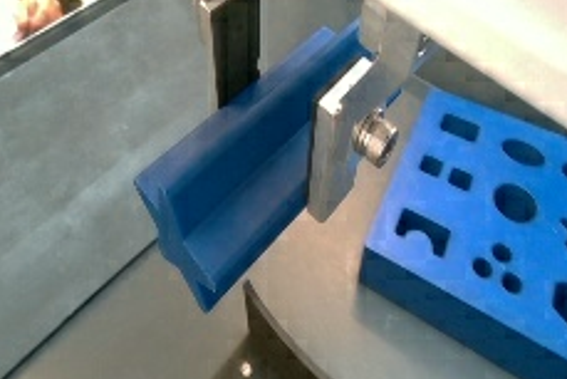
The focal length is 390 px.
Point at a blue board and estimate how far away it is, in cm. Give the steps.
Pixel: (476, 231)
Endpoints: (467, 342), (556, 135)
Span in pixels = √((556 - 467)² + (342 - 135)²) = 225 px
True span ≈ 23.3 cm
Distance = focal length × true span / span in pixels = 390 × 23.3 / 225 = 40.4 cm
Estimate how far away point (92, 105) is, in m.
0.444
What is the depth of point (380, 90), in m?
0.111
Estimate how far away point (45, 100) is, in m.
0.423
